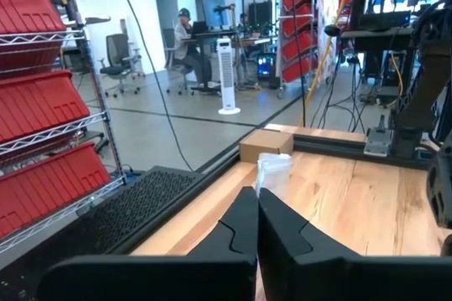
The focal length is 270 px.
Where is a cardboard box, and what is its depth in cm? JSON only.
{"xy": [265, 142], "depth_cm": 68.2}
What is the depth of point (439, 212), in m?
0.180
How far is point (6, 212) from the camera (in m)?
1.002
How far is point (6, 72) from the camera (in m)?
1.013
